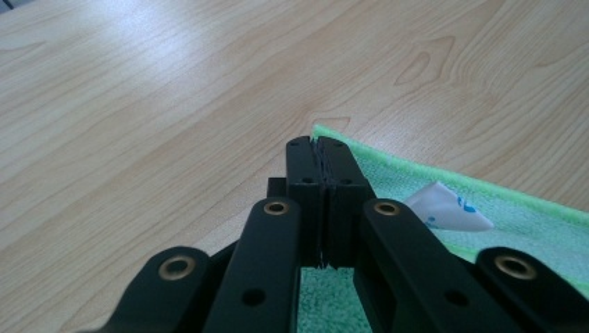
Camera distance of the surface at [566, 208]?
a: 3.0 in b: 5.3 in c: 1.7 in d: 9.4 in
b
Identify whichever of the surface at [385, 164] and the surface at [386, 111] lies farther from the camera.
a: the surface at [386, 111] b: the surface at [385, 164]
a
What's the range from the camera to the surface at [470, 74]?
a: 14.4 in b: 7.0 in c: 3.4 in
b
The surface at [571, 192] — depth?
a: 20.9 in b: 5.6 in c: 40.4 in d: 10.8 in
b
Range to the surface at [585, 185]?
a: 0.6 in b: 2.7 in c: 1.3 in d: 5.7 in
d
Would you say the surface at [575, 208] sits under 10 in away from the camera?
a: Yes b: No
a
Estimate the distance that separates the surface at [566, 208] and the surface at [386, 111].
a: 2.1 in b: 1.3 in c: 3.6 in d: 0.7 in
c
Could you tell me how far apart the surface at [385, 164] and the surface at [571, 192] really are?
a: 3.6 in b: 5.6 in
a
